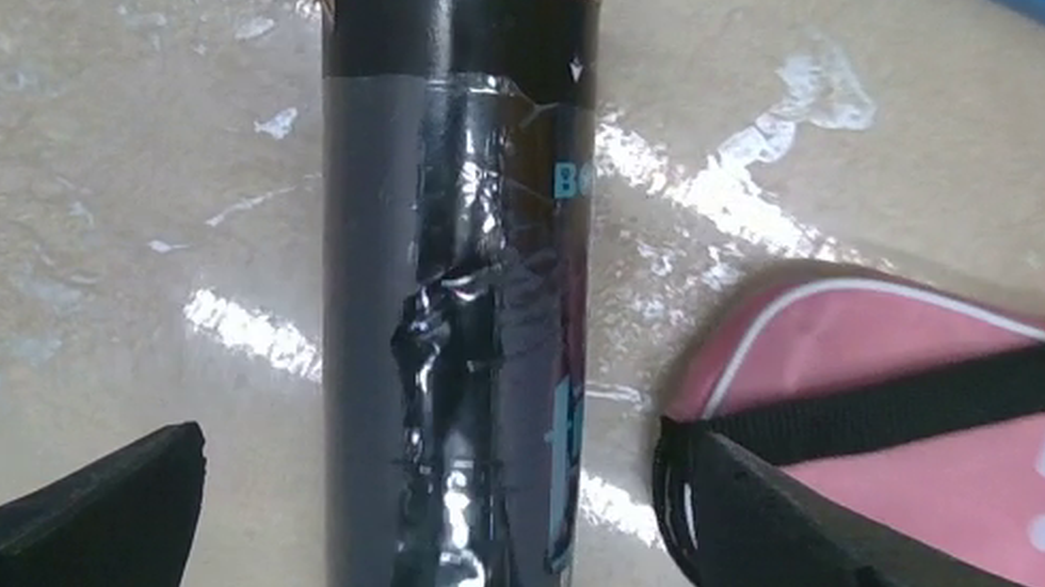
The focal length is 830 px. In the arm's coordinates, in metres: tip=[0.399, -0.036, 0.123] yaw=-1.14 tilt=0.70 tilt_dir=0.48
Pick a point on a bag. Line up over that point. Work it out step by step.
Bag: at (909, 472)
Spot straight below the gripper: (458, 389)
Error right in the image: about 0.119 m
Error up in the image: about -0.029 m
Image right, in the arm's axes = (cos(yaw), sin(yaw)) = (cos(-1.14), sin(-1.14)) = (0.418, -0.909)
Image up, in the arm's axes = (-sin(yaw), cos(yaw)) = (0.909, 0.418)
Move = error right * image right + error up * image up = 0.119 * (0.418, -0.909) + (-0.029) * (0.909, 0.418) = (0.023, -0.120) m
Target = tip + move = (0.399, -0.036) + (0.023, -0.120) = (0.422, -0.156) m
Distance to move = sqrt(0.023^2 + (-0.120)^2) = 0.122 m
Lined up already (within 0.02 m)? 0.122 >= 0.02, so no
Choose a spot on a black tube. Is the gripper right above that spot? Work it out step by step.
Black tube: at (459, 75)
Spot straight below the gripper: (458, 389)
Error right in the image: about 0.000 m
Error up in the image: about 0.068 m
Image right, in the arm's axes = (cos(yaw), sin(yaw)) = (cos(-1.14), sin(-1.14)) = (0.418, -0.909)
Image up, in the arm's axes = (-sin(yaw), cos(yaw)) = (0.909, 0.418)
Move = error right * image right + error up * image up = 0.000 * (0.418, -0.909) + 0.068 * (0.909, 0.418) = (0.062, 0.028) m
Target = tip + move = (0.399, -0.036) + (0.062, 0.028) = (0.461, -0.008) m
Distance to move = sqrt(0.062^2 + 0.028^2) = 0.068 m
Lined up (within 0.02 m)? 0.068 >= 0.02, so no
